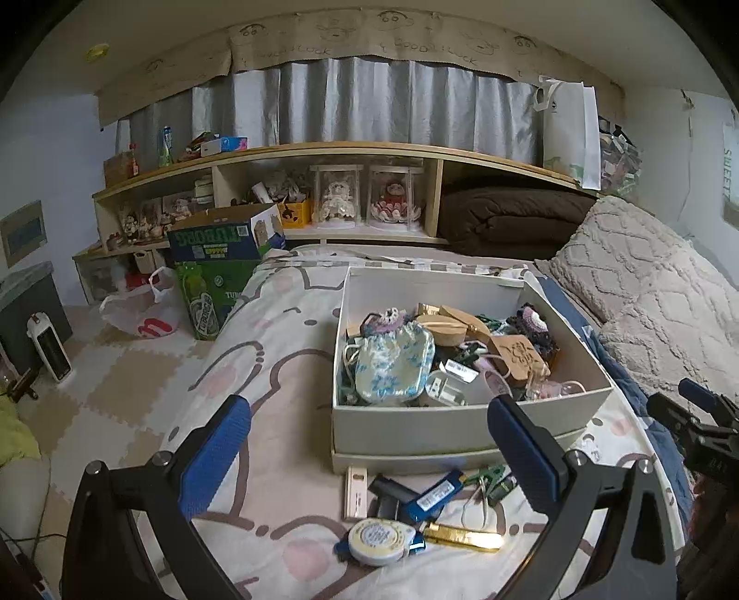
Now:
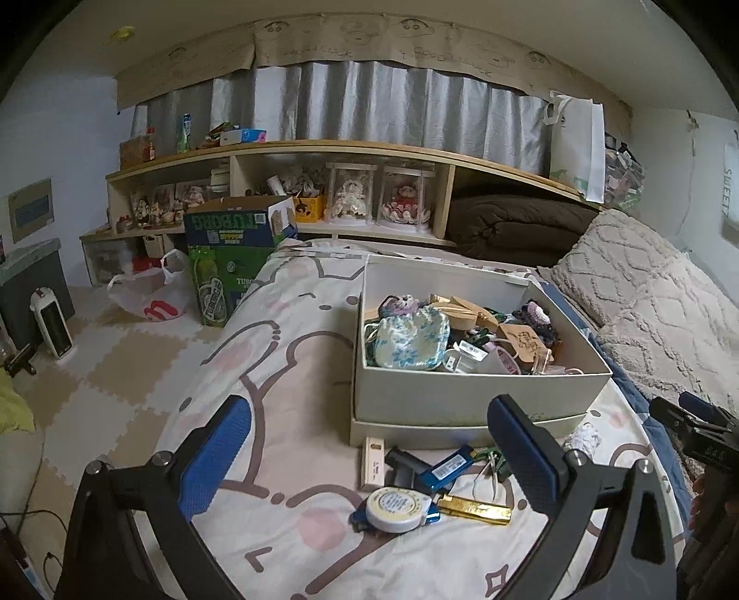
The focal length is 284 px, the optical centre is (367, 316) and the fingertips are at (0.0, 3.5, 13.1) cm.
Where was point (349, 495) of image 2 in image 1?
[332, 525]
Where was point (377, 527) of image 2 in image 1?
[359, 560]
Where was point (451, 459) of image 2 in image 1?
[438, 486]
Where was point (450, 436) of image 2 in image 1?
[437, 462]
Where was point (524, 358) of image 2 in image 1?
[517, 375]
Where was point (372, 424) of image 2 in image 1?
[353, 457]
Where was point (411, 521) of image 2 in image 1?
[392, 555]
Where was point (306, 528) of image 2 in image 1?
[291, 558]
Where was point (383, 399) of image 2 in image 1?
[362, 432]
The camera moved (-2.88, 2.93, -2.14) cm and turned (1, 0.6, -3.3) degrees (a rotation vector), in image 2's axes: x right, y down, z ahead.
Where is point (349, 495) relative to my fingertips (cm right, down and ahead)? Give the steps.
Match in image 1: (332, 525)
Lens distortion: too large to triangulate
Estimated depth ≈ 23.1 cm
Right of the camera ≈ -1.7 cm
Down from the camera ≈ 17.0 cm
Offset = (right, down, depth) - fingertips = (-1.7, 17.0, 23.1) - (0.0, 3.5, 13.1) = (-1.7, 13.5, 10.0) cm
Between the fingers? no
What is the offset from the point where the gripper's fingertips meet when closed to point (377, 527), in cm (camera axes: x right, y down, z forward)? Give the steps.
Match in image 1: (359, 560)
Lens distortion: too large to triangulate
Estimated depth ≈ 19.0 cm
Right of the camera ≈ 0.9 cm
Down from the camera ≈ 17.7 cm
Offset = (right, down, depth) - fingertips = (0.9, 17.7, 19.0) - (0.0, 3.5, 13.1) = (0.9, 14.2, 5.9) cm
Between the fingers? no
